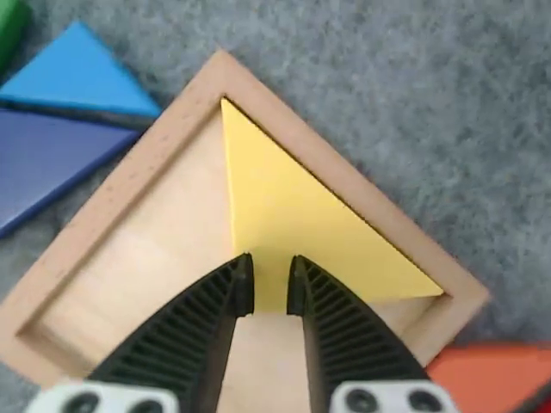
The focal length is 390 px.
> Of the point at 259,329 and the point at 337,287, which is a longer way from the camera?
point at 259,329
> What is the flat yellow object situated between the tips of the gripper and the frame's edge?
It is a triangular puzzle piece.
> Estimate the true distance between the point at 446,111 and the square wooden tray at pixel 103,206. I need it in cm. Digits only.
11.4
> So how far away from us is the point at 15,270 in this picture? I need it in cm. Digits only.
12.9
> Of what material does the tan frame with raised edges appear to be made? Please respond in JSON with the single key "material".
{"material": "wood"}
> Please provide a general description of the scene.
A dark two-fingered gripper is positioned over a shallow wooden tray that holds a yellow triangular piece. Blue pieces and part of a green piece lie outside the tray to the upper left, and a reddish-orange piece is partly visible at the lower right. The tray and the loose pieces rest on a mottled grey surface.
> Report the depth value at the yellow triangle at pixel 293,232. I need it in cm. Digits only.
12.5
